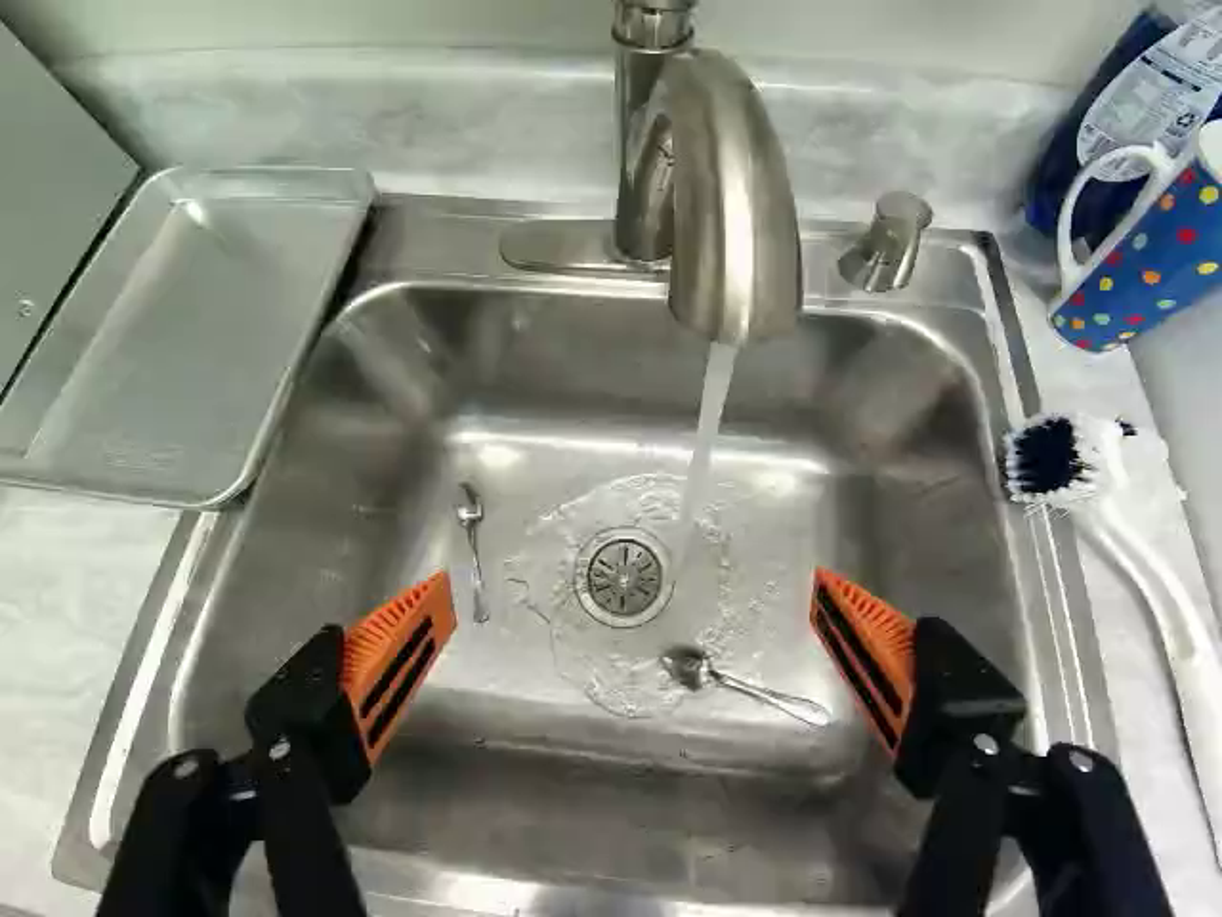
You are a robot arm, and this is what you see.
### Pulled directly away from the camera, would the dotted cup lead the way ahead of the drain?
no

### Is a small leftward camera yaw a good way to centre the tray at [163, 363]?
yes

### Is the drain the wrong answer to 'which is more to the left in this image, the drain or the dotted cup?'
no

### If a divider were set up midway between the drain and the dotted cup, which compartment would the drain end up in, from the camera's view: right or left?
left

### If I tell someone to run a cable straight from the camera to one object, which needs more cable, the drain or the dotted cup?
the drain

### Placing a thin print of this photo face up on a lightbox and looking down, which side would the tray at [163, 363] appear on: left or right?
left

